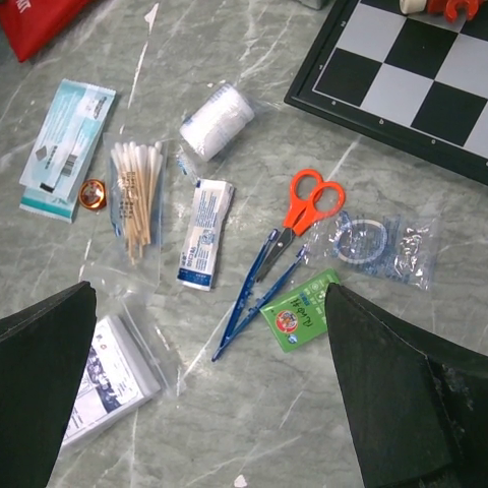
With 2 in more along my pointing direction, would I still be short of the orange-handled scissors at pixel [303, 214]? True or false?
true
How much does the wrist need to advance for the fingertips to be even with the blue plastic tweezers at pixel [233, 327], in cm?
6.0 cm
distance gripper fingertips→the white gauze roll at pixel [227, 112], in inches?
7.1 in
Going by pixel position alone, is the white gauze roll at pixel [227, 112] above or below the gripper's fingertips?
above
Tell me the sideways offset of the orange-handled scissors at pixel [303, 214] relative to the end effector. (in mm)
right 62 mm
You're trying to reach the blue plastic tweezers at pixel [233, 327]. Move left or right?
right
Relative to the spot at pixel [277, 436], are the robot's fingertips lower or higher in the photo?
higher
